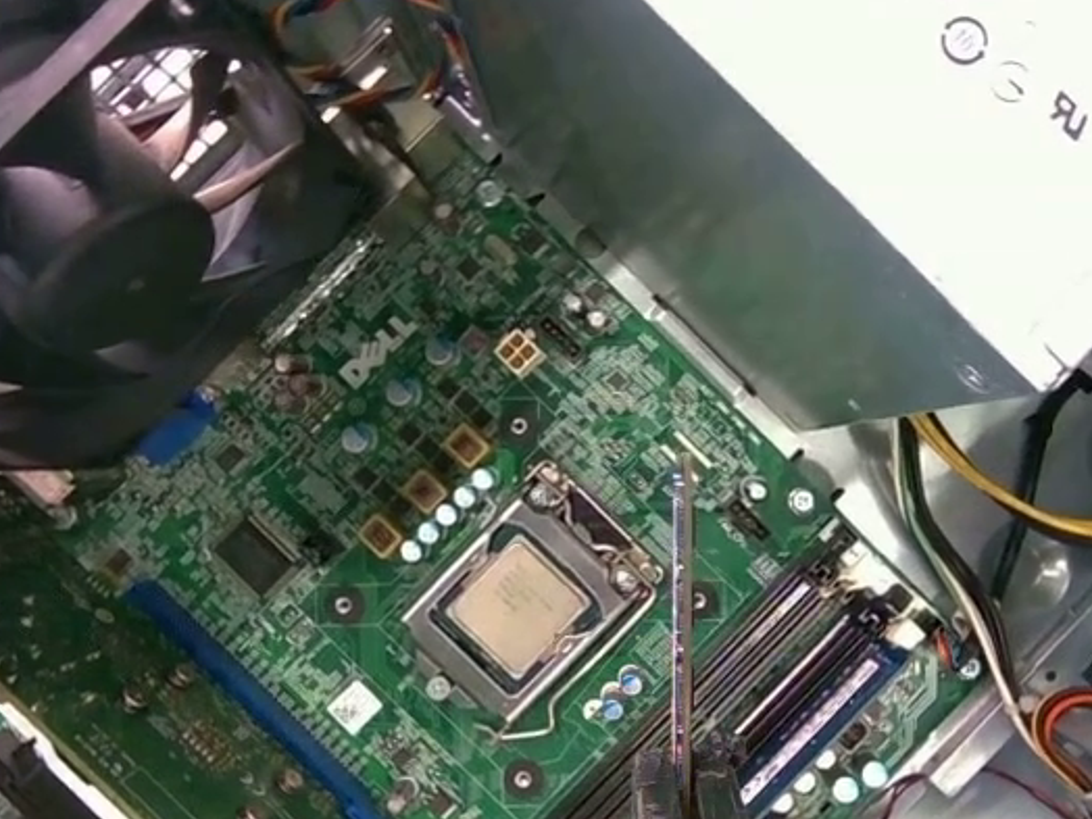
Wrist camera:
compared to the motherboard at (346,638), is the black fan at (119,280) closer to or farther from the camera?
closer
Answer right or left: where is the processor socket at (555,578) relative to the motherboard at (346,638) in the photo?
right
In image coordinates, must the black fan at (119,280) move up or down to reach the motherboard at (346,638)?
down
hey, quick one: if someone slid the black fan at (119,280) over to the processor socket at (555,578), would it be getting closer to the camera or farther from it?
farther
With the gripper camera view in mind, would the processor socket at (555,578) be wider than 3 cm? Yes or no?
Yes.
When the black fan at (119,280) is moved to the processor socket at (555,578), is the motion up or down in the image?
down
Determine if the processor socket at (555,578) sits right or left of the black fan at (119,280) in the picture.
right
